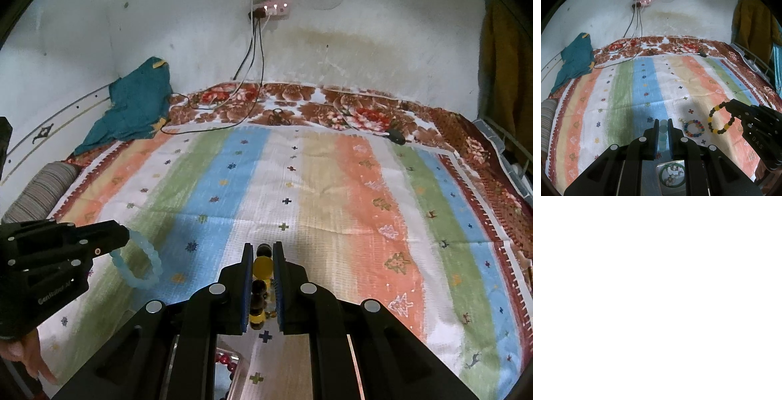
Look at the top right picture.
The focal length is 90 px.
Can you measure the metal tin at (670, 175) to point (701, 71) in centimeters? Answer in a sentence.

The metal tin at (670, 175) and point (701, 71) sit about 51.7cm from each other.

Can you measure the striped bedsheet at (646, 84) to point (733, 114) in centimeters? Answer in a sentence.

The striped bedsheet at (646, 84) and point (733, 114) sit about 35.0cm from each other.

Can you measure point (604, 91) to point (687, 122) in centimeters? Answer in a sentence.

Point (604, 91) and point (687, 122) sit about 37.0cm from each other.

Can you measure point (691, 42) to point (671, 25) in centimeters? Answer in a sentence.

Point (691, 42) and point (671, 25) sit about 26.5cm from each other.

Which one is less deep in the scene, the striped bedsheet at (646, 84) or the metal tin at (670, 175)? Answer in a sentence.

Between the striped bedsheet at (646, 84) and the metal tin at (670, 175), the lens is nearest to the metal tin.

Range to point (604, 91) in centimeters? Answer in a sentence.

The depth of point (604, 91) is 36.4cm.

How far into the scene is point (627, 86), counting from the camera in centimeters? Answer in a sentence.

Point (627, 86) has a depth from the camera of 39.2cm.

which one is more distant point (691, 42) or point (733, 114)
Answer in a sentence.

Of point (691, 42) and point (733, 114), the one farther from the camera is point (691, 42).

